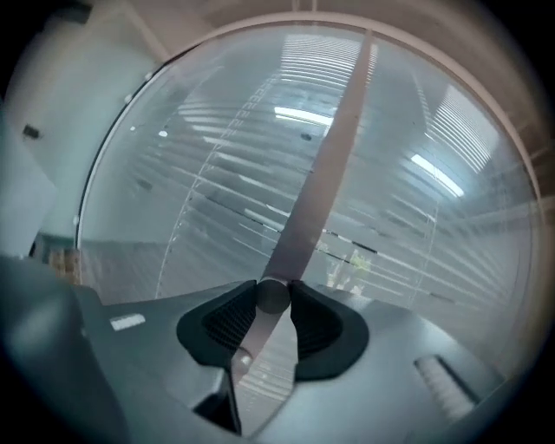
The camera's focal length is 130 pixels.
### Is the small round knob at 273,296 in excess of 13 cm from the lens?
Nope.

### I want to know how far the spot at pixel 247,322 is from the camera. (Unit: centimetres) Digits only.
8.4

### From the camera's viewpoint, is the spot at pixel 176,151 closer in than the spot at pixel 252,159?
Nope.

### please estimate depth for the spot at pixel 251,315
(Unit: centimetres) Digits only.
9.0

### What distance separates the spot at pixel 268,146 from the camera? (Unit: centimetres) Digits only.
18.5

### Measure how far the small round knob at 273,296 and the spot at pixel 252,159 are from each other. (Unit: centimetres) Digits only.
17.9

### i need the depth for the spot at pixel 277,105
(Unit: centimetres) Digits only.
19.7

